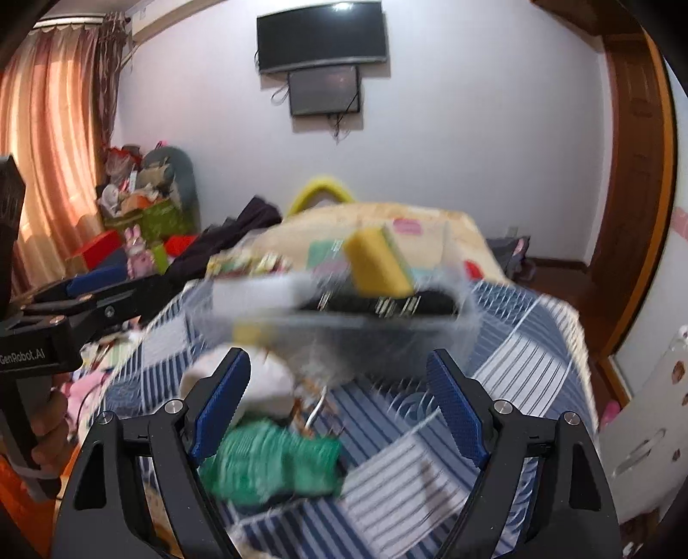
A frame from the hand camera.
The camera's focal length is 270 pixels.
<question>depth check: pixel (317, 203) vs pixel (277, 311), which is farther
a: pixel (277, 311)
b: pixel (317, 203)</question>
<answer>b</answer>
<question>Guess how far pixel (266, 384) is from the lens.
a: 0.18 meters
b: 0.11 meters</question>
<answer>a</answer>
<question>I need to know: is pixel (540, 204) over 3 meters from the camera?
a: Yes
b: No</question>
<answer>b</answer>
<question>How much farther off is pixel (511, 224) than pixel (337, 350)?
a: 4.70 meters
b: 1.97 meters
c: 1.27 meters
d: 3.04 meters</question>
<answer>c</answer>
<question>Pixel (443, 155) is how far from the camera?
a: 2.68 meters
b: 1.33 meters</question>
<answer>b</answer>
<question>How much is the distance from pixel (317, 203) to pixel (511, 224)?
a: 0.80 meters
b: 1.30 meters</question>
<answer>b</answer>
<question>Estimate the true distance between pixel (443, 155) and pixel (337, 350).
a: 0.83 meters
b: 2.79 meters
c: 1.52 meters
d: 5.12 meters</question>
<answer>c</answer>
